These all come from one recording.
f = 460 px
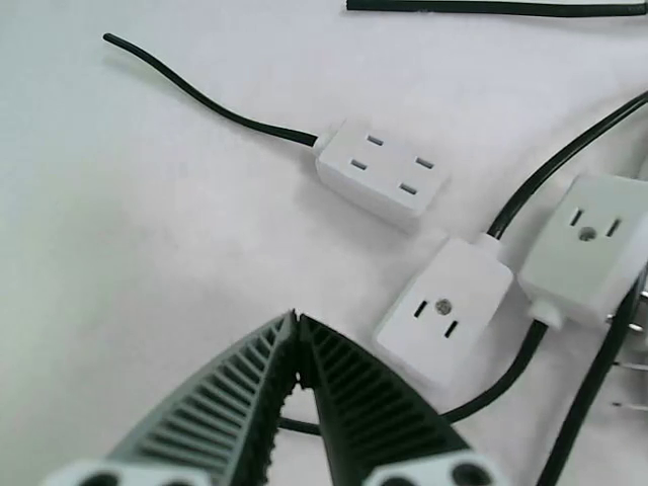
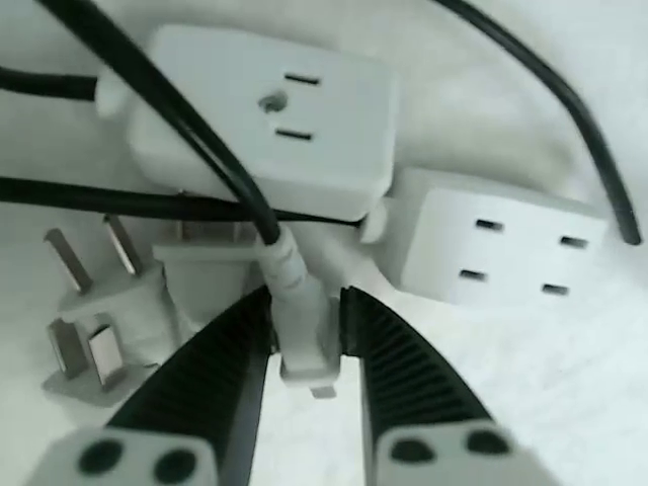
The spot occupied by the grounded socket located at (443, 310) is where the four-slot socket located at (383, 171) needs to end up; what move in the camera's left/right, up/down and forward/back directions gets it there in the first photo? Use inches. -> 0.6 inches right, then 1.7 inches down, then 0.6 inches back
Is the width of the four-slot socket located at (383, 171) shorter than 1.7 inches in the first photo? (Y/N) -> Y
